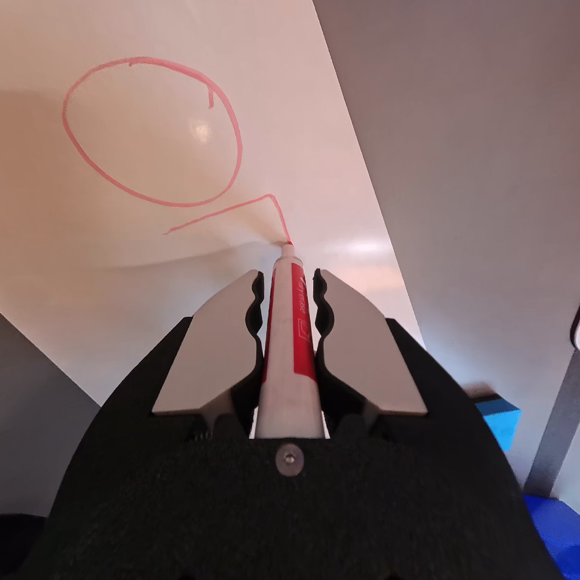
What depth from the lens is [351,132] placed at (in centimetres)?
14.5

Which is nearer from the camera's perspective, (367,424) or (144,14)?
(367,424)

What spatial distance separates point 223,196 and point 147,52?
2.83 inches

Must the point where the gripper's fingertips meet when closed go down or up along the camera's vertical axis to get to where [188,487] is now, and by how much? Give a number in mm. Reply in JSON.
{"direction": "down", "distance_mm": 45}

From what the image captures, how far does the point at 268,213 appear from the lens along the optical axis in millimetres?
150

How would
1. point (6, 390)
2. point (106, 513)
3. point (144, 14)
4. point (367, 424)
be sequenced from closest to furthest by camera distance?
point (106, 513) < point (367, 424) < point (144, 14) < point (6, 390)

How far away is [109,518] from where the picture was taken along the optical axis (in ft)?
0.138

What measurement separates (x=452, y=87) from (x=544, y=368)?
0.871 feet

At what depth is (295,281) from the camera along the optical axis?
11.0 cm

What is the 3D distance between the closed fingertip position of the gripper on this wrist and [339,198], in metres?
0.060

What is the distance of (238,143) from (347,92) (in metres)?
0.069

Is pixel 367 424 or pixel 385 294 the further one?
pixel 385 294

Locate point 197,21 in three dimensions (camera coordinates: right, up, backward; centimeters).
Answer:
(-4.5, 13.0, -11.8)

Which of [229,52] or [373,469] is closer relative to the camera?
[373,469]

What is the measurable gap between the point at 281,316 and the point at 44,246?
0.144 metres

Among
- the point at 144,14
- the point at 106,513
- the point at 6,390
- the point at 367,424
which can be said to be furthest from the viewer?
the point at 6,390

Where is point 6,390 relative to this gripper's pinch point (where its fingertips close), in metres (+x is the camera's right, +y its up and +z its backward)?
(-0.179, -0.072, -0.010)

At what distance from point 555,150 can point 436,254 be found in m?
0.107

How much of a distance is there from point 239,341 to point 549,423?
0.376 meters

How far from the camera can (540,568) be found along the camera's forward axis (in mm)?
40

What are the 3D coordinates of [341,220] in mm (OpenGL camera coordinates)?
(34, 46, -160)

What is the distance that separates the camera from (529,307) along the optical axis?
211 millimetres

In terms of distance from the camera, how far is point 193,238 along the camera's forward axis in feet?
0.482

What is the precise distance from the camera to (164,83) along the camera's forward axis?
0.402 ft

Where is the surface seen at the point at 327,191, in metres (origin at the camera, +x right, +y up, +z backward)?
(0.024, 0.062, -0.153)

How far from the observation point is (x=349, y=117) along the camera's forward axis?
14.2cm

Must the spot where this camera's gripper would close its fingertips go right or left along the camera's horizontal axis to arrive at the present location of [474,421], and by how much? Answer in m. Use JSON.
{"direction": "right", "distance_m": 0.046}
